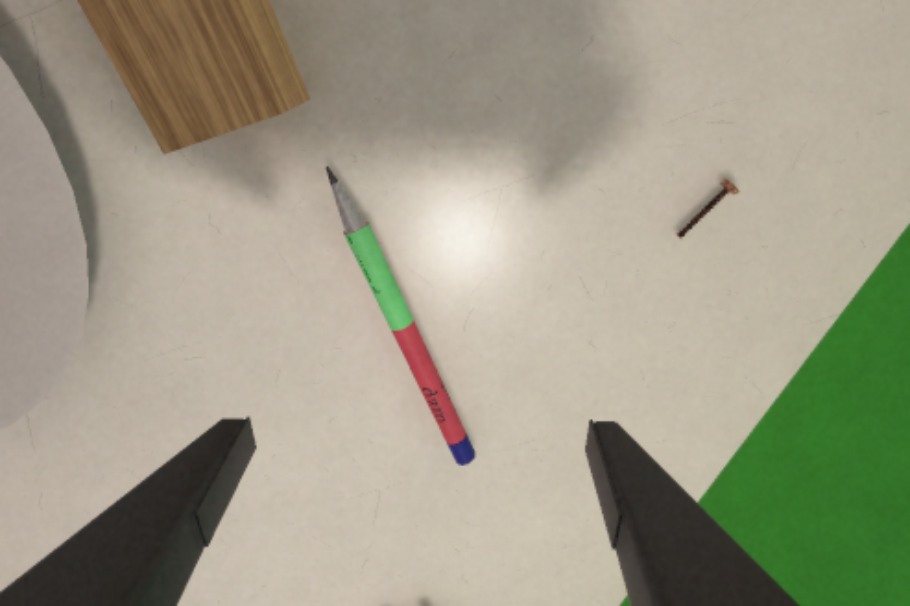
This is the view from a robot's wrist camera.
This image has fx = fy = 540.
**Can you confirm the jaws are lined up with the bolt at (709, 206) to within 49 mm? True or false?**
False

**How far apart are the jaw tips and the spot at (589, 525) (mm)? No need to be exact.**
190 mm

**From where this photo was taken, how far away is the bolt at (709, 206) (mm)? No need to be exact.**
201 mm

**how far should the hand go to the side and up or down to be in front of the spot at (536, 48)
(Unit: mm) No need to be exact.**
Right 34 mm / up 78 mm

